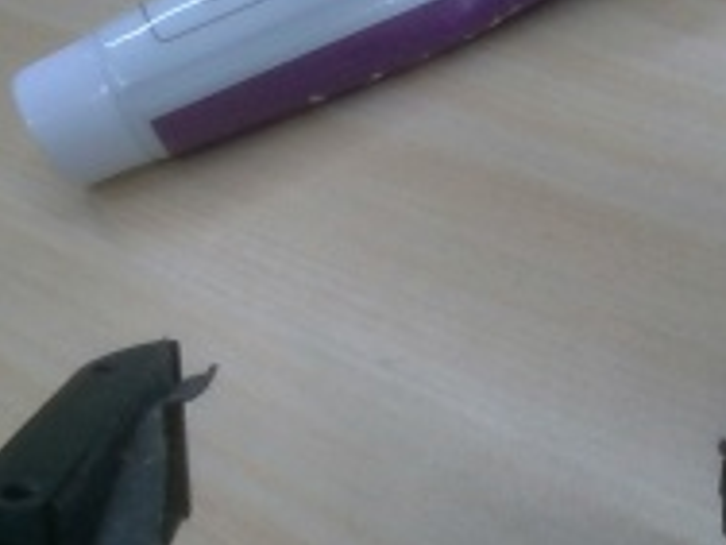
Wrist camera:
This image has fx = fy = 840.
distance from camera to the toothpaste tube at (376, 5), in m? 0.180
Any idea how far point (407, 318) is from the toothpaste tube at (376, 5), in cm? 6.8
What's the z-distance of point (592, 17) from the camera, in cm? 19.1
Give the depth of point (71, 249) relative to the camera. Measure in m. 0.188
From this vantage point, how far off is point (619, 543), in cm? 12.8
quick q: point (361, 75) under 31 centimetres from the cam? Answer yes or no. yes
